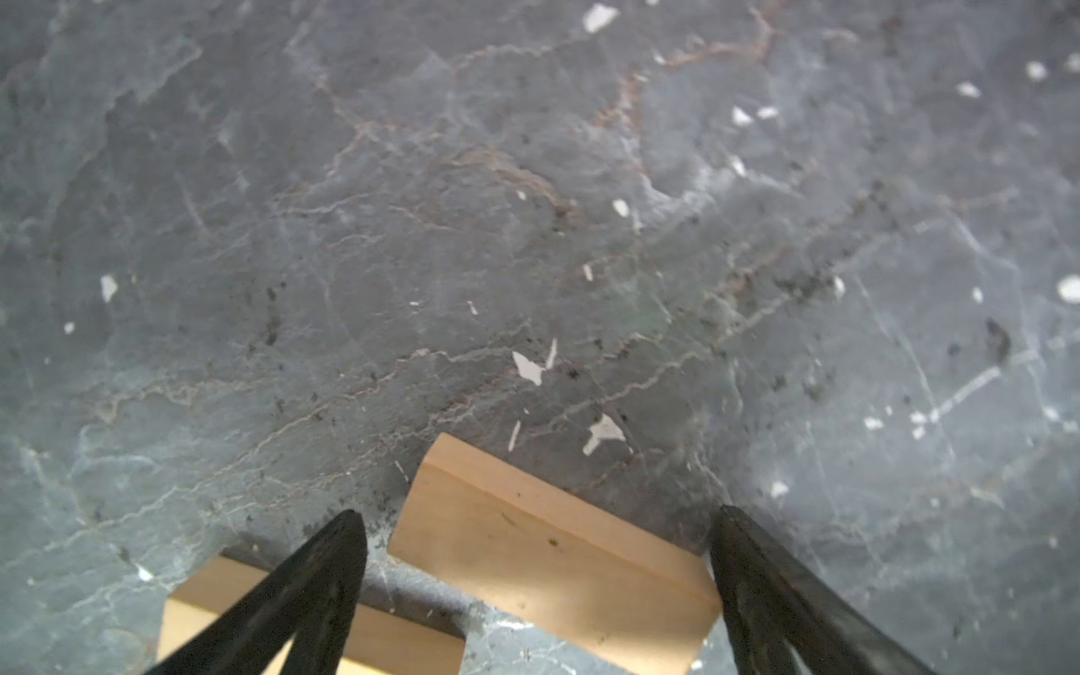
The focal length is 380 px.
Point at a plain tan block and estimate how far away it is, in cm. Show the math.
Position in the image: (493, 530)
Opposite edges: (410, 491), (706, 635)
Span in pixels = sqrt((706 - 410)^2 + (635 - 491)^2) = 329 px
Real span ≈ 7.3 cm
Distance = focal length * real span / span in pixels = 380 * 7.3 / 329 = 8.4 cm
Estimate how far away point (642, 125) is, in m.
0.086
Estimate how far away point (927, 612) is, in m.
0.098
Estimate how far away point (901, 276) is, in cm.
8.7
